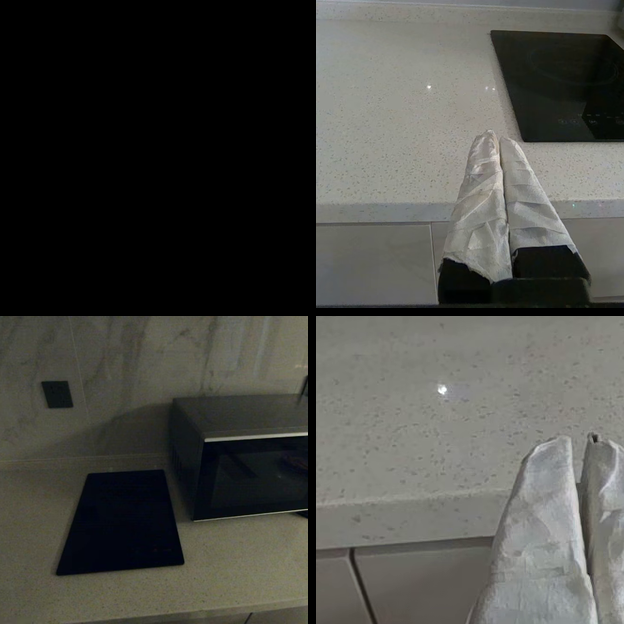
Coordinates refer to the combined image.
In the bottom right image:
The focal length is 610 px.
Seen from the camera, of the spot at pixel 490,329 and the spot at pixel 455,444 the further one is the spot at pixel 490,329.
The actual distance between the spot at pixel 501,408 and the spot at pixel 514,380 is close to 31 mm.
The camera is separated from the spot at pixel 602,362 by 404 mm.
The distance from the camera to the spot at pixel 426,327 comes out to 459 mm.
